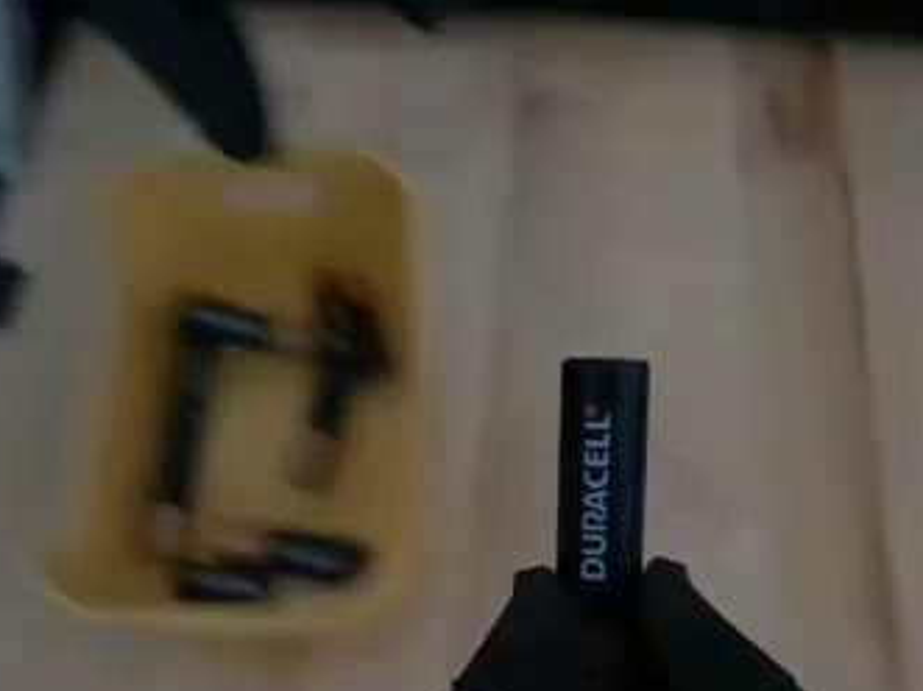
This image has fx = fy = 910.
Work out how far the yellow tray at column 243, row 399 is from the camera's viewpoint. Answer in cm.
30.8 centimeters
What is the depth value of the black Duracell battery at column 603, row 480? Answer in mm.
98 millimeters
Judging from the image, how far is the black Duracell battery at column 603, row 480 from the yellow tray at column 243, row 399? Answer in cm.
23.2 centimeters
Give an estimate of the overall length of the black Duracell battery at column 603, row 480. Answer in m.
0.027 meters
